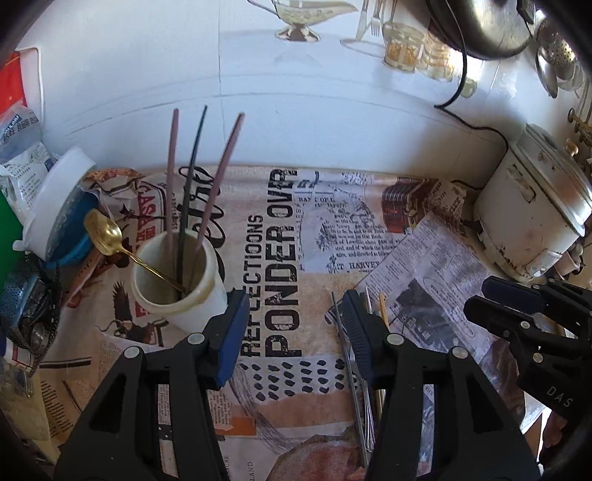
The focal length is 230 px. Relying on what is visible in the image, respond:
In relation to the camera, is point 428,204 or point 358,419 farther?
point 428,204

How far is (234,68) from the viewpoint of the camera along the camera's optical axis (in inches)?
8.82

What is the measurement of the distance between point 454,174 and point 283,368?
18.81 inches

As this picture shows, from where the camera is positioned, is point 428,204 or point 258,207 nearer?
point 258,207

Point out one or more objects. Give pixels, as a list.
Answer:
- cup [185,292]

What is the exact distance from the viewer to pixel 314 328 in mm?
254

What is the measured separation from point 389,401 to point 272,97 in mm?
328

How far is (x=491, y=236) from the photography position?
0.319m

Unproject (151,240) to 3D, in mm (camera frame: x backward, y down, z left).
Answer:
(-198, 2, 148)

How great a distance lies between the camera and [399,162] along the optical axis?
366 millimetres

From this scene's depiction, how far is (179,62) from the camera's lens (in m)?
0.199

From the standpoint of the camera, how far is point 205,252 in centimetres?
19.8

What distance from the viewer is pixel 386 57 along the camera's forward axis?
216 millimetres

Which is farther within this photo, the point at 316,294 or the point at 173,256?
the point at 316,294

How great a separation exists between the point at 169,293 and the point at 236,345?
0.169m

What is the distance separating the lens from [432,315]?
26.9 cm

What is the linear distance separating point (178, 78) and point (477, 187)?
24.40 inches

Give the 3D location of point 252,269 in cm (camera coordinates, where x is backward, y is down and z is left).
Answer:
(-29.5, 4.2, 5.8)
